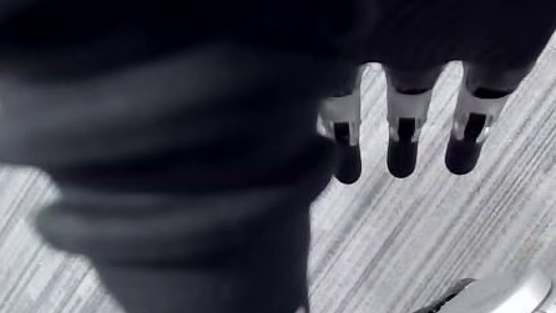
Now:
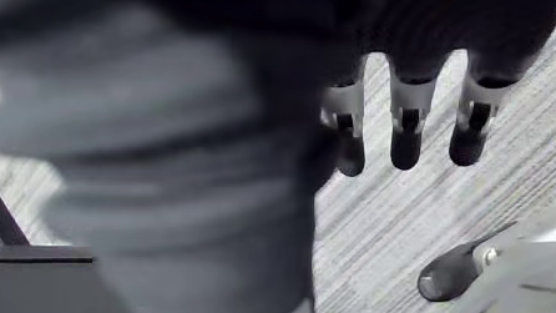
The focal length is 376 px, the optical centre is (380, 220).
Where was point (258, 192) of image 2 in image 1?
on the gripper
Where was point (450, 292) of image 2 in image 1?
out of view
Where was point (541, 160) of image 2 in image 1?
[472, 215]
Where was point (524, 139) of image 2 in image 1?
[452, 198]
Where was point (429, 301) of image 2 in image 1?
out of view
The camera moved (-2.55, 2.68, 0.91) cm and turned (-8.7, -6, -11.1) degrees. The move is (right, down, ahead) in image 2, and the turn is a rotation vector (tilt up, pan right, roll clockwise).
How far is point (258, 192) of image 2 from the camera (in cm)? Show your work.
Match in image 1: it moves with the camera, so can't triangulate
Depth ≈ 5.3 cm
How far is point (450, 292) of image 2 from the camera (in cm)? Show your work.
Match in image 1: out of view, so can't triangulate
Depth ≈ 56.5 cm
